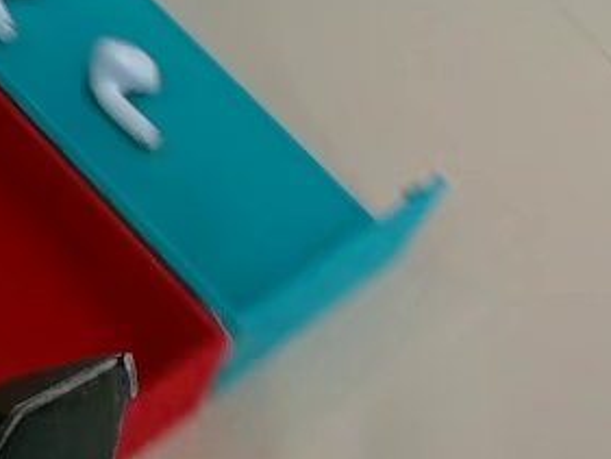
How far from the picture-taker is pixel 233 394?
0.700ft

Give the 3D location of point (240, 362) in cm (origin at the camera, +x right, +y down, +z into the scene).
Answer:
(-1.6, 3.3, 21.2)

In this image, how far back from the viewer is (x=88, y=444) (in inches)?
3.51

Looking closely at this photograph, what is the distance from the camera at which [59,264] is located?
21.9cm

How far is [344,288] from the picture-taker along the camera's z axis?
0.238 metres

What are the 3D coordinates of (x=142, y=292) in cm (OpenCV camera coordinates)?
(-3.8, 1.5, 20.6)

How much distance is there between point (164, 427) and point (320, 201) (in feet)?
0.290

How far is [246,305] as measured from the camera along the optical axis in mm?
229

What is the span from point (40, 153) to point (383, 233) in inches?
3.47

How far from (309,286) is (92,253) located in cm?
5.3

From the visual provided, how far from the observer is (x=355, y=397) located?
22.2cm

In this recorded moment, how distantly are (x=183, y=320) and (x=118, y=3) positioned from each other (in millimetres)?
128

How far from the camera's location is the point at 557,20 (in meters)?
0.376

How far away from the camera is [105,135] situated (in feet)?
0.827

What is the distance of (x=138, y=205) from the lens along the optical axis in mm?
240

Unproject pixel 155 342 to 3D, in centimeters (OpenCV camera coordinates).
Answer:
(-3.5, 2.7, 20.8)

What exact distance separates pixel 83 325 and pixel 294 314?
0.051 meters

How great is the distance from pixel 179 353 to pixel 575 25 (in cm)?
25.8
